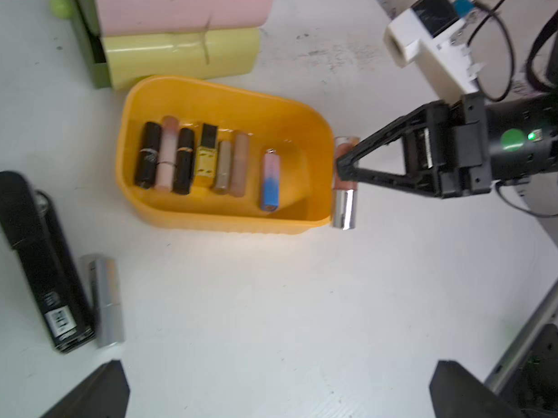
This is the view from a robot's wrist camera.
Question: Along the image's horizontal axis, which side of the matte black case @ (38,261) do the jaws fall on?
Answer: Right.

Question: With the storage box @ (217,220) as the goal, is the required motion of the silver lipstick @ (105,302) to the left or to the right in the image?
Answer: Right.

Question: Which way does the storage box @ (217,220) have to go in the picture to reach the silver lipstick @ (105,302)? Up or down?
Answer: Down.

